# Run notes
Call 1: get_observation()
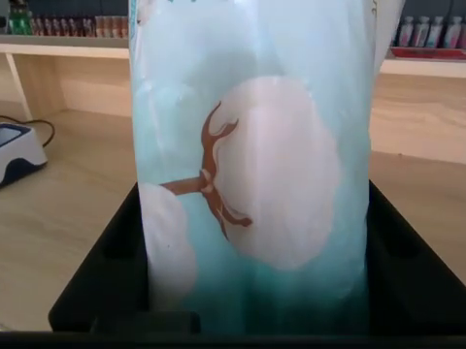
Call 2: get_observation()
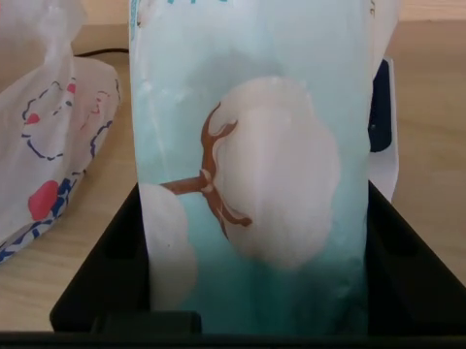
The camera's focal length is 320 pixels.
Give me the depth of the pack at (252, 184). approximately 2.9 inches
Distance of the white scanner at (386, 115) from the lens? approximately 7.5 inches
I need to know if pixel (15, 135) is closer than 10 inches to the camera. yes
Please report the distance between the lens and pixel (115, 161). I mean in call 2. approximately 10.6 inches
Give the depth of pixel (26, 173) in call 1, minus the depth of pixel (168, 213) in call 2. 17.8 inches
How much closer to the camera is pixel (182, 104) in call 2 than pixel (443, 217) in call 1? 14.8 inches
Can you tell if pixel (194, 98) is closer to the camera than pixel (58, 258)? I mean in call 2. yes
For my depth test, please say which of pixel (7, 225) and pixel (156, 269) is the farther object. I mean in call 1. pixel (7, 225)
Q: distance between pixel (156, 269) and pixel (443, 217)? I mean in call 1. approximately 19.2 inches
